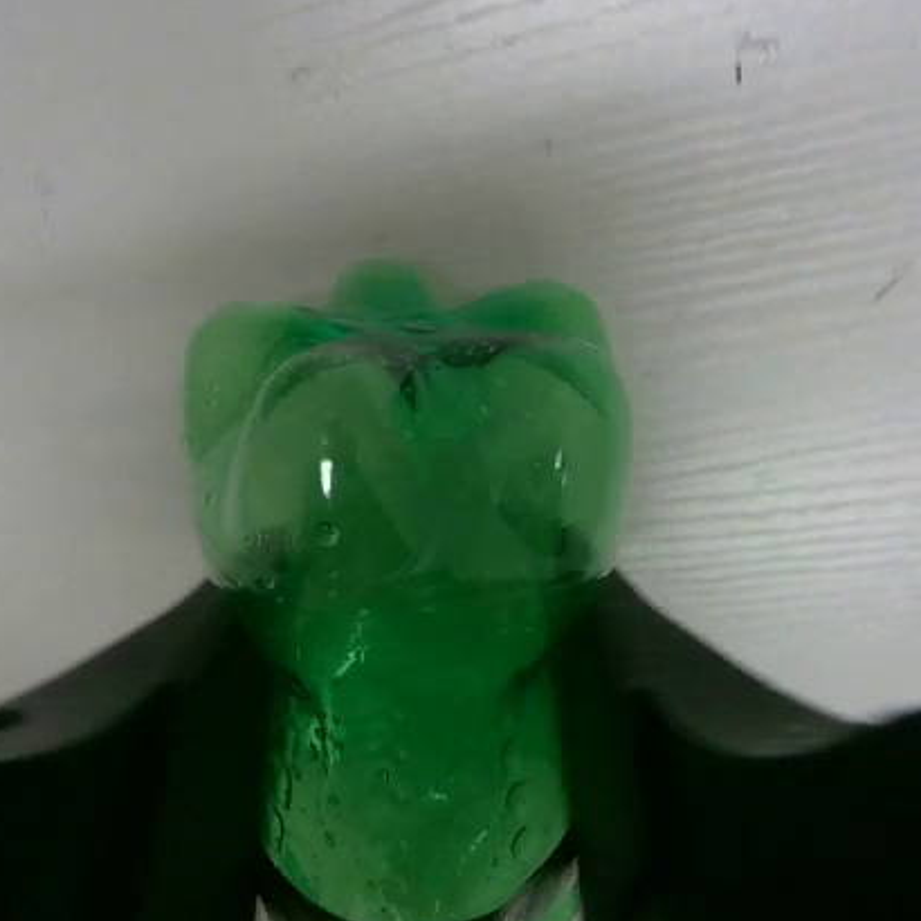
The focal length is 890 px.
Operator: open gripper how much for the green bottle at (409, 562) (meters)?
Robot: Roughly 0.047 m.
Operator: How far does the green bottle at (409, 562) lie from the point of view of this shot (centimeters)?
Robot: I'd say 10.3 cm.
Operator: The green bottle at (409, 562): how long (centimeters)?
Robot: around 9.5 cm
